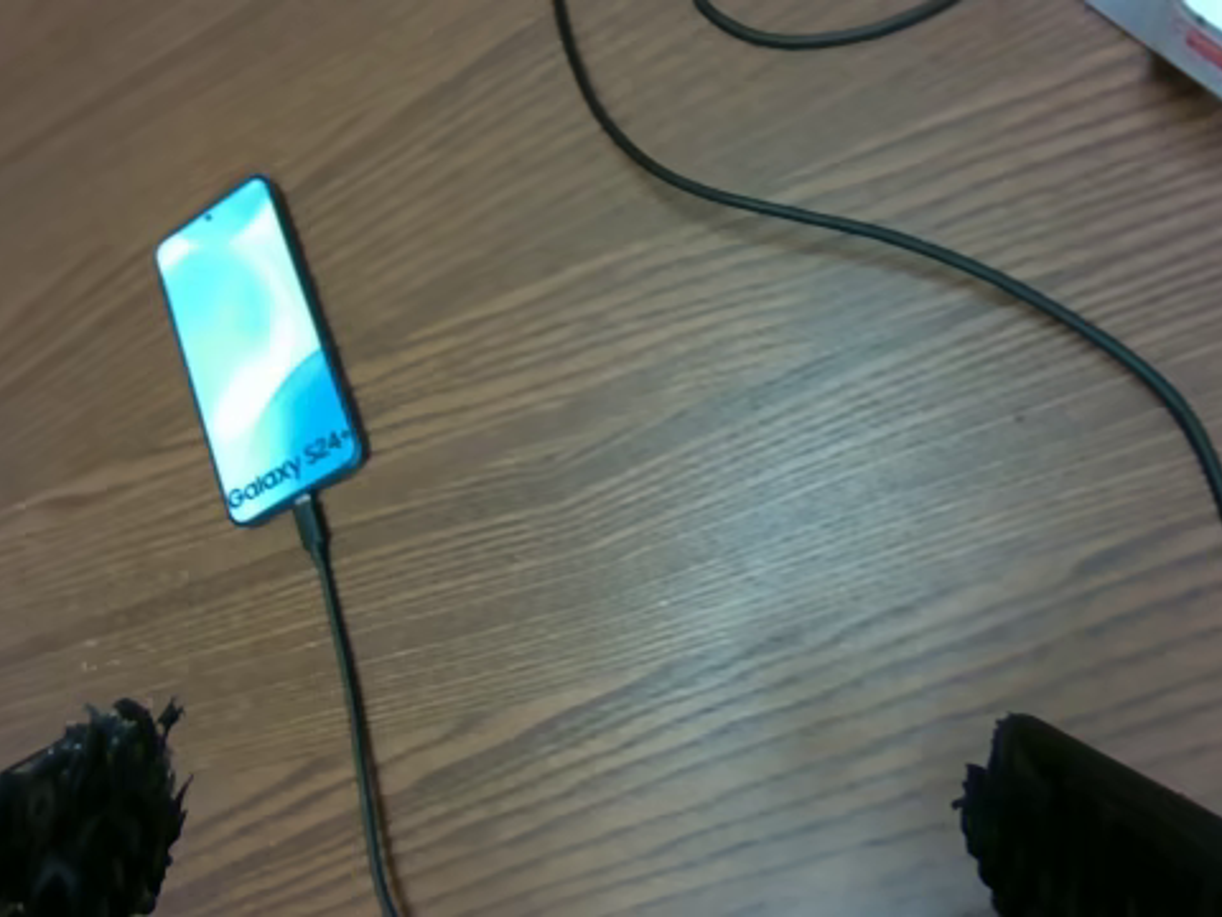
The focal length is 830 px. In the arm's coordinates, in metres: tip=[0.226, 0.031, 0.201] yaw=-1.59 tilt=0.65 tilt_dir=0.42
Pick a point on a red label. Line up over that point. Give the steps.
Red label: pixel (1197, 39)
Where the gripper would land: (775, 641)
Offset right in the image ≈ 0.133 m
Offset up in the image ≈ 0.183 m
Image right, in the arm's axes = (cos(yaw), sin(yaw)) = (cos(-1.59), sin(-1.59)) = (-0.019, -1.000)
Image up, in the arm's axes = (-sin(yaw), cos(yaw)) = (1.000, -0.019)
Move = offset right × image right + offset up × image up = 0.133 × (-0.019, -1.000) + 0.183 × (1.000, -0.019) = (0.180, -0.136) m
Goal = tip + move = (0.226, 0.031) + (0.180, -0.136) = (0.406, -0.105) m
Distance to move = √(0.180² + (-0.136)²) = 0.226 m
Lined up to begin with (within 0.02 m)? 0.226 ≥ 0.02, so no
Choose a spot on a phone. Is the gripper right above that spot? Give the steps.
Phone: pixel (243, 304)
Where the gripper would land: (775, 641)
Offset right in the image ≈ -0.245 m
Offset up in the image ≈ 0.148 m
Image right, in the arm's axes = (cos(yaw), sin(yaw)) = (cos(-1.59), sin(-1.59)) = (-0.019, -1.000)
Image up, in the arm's axes = (-sin(yaw), cos(yaw)) = (1.000, -0.019)
Move = offset right × image right + offset up × image up = -0.245 × (-0.019, -1.000) + 0.148 × (1.000, -0.019) = (0.153, 0.242) m
Goal = tip + move = (0.226, 0.031) + (0.153, 0.242) = (0.379, 0.273) m
Distance to move = √(0.153² + 0.242²) = 0.286 m
Lined up (within 0.02 m)? 0.286 ≥ 0.02, so no
